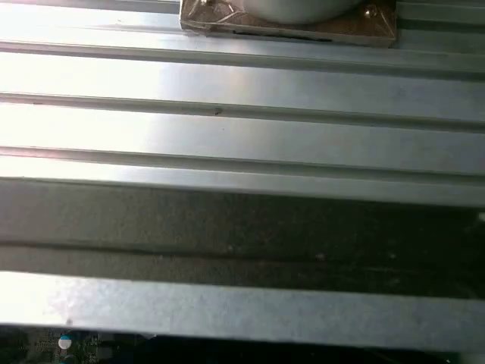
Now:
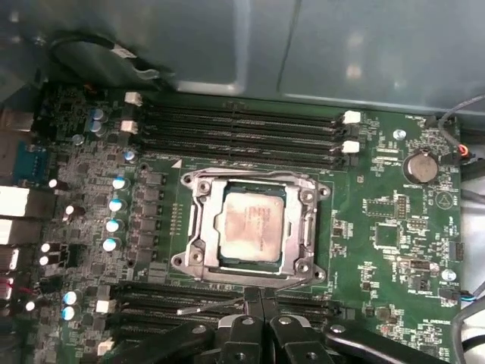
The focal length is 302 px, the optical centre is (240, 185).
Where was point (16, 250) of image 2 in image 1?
out of view
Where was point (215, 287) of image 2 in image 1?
out of view
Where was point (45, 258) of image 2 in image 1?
out of view
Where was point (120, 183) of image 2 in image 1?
[65, 344]
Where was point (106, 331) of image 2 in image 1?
out of view
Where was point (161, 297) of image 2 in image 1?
out of view
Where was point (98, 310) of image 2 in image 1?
out of view
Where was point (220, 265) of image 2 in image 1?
out of view
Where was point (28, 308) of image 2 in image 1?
out of view
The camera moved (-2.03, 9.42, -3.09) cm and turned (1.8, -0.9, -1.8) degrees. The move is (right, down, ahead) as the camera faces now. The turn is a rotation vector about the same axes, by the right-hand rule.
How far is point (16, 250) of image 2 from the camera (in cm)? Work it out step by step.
Same point in image 1: out of view, so can't triangulate
Depth by eye ~ 18.7 cm
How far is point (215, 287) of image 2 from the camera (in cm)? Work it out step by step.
Same point in image 1: out of view, so can't triangulate
Depth by eye ~ 19.8 cm
